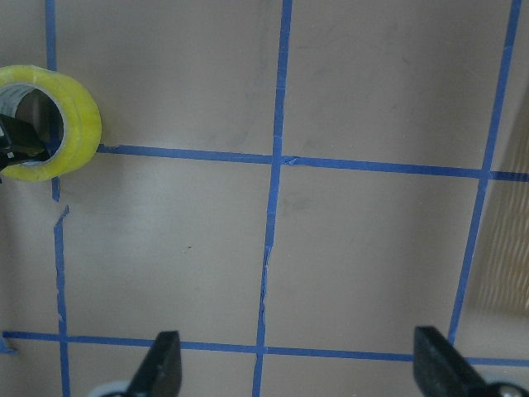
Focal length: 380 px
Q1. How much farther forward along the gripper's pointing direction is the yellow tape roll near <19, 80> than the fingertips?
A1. The yellow tape roll near <19, 80> is 0.214 m ahead.

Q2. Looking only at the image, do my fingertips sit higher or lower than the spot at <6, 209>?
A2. The fingertips are lower in the image.

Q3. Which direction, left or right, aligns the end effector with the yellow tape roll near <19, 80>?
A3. For the yellow tape roll near <19, 80>, it's left.

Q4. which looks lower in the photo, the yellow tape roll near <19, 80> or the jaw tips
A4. The jaw tips are lower in the photo.

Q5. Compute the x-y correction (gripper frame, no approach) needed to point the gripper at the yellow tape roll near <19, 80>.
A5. The in-plane displacement from the gripper axis to the yellow tape roll near <19, 80> amounts to 0.246 m to the left and 0.151 m up.

